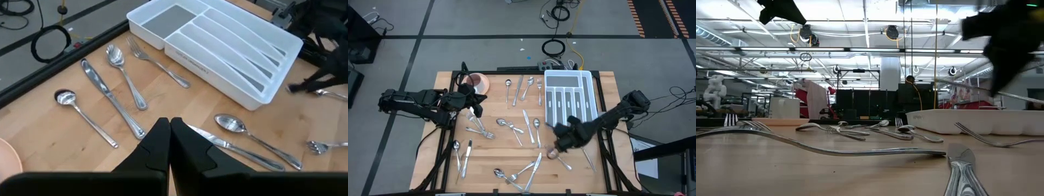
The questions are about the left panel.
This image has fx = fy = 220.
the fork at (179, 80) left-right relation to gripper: right
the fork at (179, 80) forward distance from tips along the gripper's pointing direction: 37.5 cm
